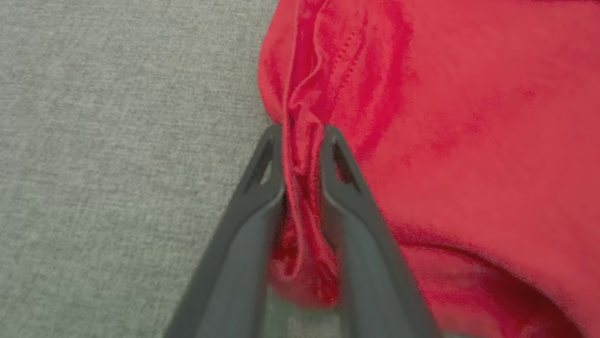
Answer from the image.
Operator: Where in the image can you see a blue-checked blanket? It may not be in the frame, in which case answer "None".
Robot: None
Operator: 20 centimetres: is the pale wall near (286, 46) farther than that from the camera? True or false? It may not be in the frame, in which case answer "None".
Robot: None
Operator: Where in the image can you see the garment? It may not be in the frame, in which case answer "None".
Robot: (531, 119)
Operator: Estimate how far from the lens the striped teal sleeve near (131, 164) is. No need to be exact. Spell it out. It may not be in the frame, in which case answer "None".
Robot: None
